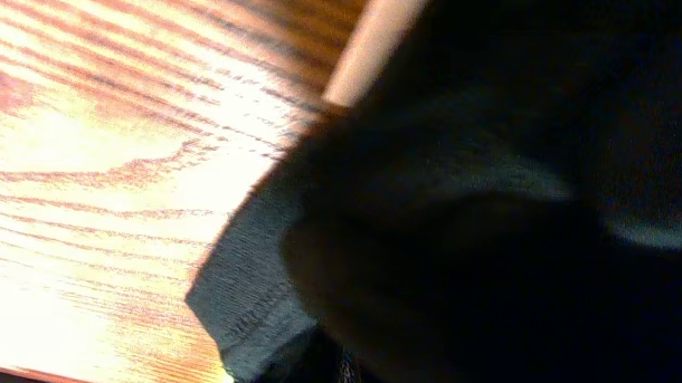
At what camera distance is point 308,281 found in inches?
3.15

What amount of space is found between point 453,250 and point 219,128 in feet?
0.162

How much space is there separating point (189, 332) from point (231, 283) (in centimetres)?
4.5

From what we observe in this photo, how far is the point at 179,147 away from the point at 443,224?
0.166ft

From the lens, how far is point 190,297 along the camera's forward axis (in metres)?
0.103

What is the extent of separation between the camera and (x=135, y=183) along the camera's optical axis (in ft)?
0.242

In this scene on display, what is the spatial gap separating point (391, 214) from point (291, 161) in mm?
22

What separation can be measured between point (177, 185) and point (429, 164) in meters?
0.049

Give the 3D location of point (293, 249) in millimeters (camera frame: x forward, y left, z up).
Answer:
(79, 10, -13)

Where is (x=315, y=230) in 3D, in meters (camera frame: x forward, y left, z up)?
(0.075, 0.005, -0.008)

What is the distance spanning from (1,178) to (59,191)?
12mm

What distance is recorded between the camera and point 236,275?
9.0 cm

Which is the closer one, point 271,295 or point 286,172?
point 286,172

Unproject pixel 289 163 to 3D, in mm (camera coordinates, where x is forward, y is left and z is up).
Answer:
(64, 9, 5)

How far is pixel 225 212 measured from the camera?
7.6cm

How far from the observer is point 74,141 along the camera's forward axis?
6.8 cm

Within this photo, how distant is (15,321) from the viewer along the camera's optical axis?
0.450 feet

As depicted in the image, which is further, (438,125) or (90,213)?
(90,213)

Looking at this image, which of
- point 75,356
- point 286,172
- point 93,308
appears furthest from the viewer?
point 75,356

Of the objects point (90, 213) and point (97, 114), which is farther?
point (90, 213)

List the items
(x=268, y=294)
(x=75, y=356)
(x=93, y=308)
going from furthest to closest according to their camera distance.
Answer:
(x=75, y=356)
(x=93, y=308)
(x=268, y=294)

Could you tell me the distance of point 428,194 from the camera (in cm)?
6.5

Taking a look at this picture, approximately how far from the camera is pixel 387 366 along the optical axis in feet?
0.207
